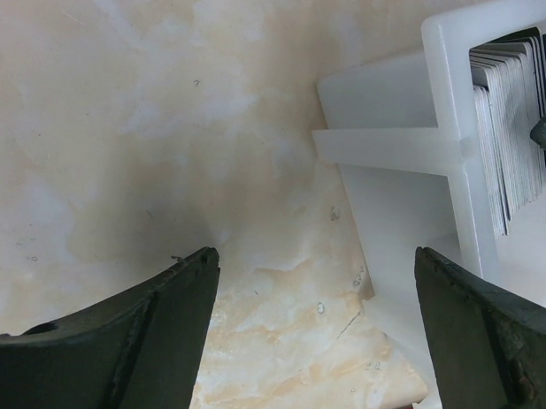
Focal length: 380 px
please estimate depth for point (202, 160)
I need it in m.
0.150

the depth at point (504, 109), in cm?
11.6

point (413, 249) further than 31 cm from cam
No

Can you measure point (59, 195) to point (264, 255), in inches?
3.1

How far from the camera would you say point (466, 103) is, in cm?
9.6

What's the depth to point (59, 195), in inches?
5.2

